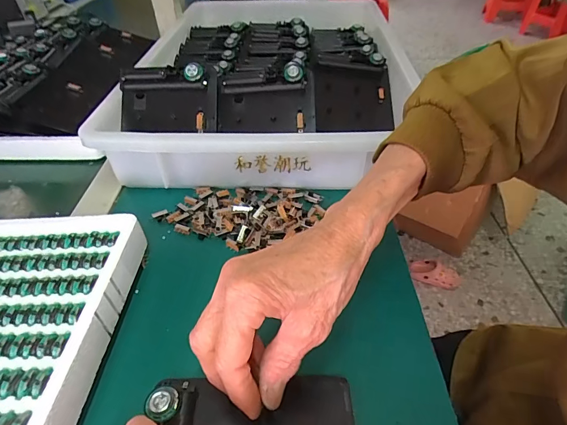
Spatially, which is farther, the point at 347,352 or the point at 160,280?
the point at 160,280

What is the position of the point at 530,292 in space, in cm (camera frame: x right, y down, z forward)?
(80.7, 26.0, 121.1)

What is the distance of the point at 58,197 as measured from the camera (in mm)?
609

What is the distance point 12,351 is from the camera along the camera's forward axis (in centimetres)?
24.9

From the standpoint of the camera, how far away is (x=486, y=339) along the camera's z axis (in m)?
0.401

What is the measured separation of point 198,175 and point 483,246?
129.0 cm

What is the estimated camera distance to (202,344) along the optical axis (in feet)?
0.727

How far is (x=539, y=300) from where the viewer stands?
1.184 metres

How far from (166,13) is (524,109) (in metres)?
0.649

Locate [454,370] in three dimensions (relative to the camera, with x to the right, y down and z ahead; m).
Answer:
(0.181, 0.168, 0.394)

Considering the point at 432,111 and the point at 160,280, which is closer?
the point at 432,111

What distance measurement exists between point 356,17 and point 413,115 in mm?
562

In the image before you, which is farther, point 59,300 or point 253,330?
point 59,300

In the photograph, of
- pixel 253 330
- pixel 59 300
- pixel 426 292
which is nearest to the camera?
pixel 253 330

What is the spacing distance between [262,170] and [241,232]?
8.4cm

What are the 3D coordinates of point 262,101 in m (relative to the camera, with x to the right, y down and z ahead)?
(-0.025, -0.130, 0.432)

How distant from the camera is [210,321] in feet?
0.728

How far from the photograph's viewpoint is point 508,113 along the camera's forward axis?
0.271 m

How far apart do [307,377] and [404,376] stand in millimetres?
68

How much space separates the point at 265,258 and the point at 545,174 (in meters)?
0.253

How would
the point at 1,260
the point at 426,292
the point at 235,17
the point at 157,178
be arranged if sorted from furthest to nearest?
the point at 426,292
the point at 235,17
the point at 157,178
the point at 1,260

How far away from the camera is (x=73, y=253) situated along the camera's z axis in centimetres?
31.4

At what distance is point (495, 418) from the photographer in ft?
0.999
